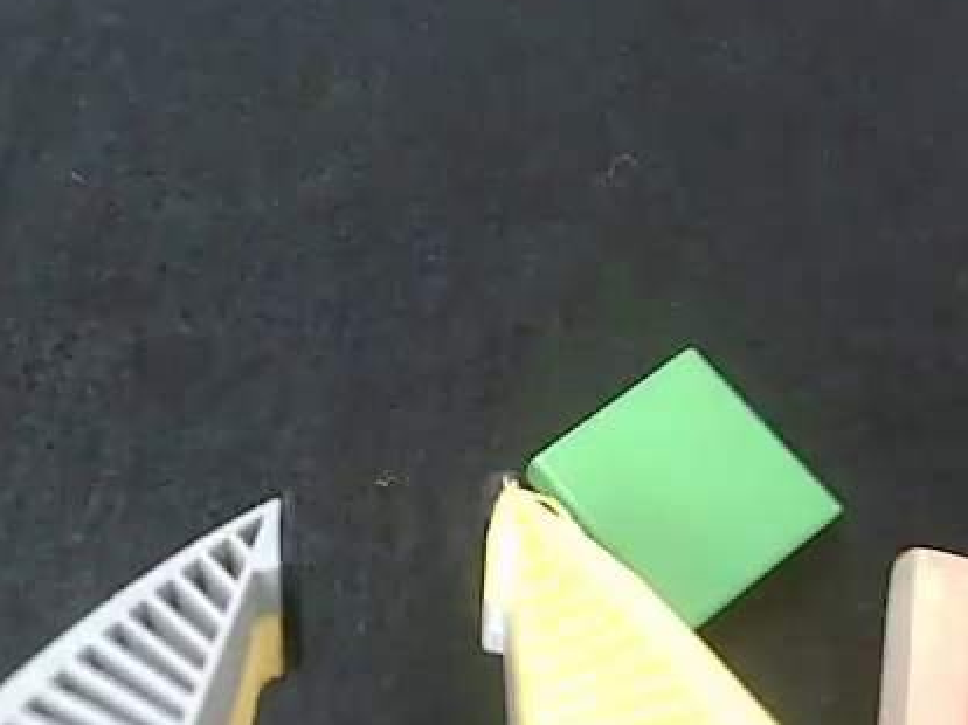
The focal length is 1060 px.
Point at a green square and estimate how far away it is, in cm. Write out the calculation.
Position in the image: (688, 485)
Endpoints: (604, 407), (762, 576)
Size in the image = √((762 - 604)² + (576 - 407)²) = 231 px
Actual size ≈ 3.4 cm
Depth = focal length × actual size / size in the image = 1060 × 3.4 / 231 = 15.6 cm
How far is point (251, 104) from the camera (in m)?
0.204
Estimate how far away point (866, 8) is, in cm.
21.1
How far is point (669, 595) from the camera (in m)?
0.158
